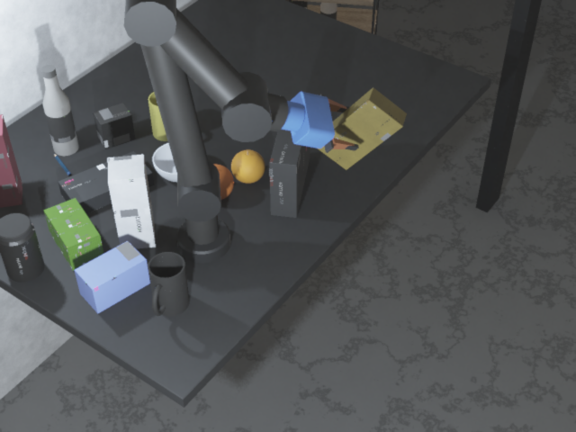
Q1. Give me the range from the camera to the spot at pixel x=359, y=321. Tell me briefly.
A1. Roughly 9.7 ft.

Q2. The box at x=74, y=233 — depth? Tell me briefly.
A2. Roughly 6.2 ft.

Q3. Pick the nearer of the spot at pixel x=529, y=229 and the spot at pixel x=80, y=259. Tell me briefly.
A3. The spot at pixel x=80, y=259, by the look of it.

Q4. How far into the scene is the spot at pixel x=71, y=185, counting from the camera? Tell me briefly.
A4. Approximately 6.7 ft.

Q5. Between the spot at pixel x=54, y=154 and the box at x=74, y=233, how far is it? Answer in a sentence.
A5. They're about 1.2 ft apart.

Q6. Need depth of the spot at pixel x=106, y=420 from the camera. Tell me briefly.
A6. Around 8.8 ft.

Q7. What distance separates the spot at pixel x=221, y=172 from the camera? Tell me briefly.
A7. Close to 6.6 ft.

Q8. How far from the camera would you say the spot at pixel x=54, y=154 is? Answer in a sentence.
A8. It's roughly 7.1 ft from the lens.

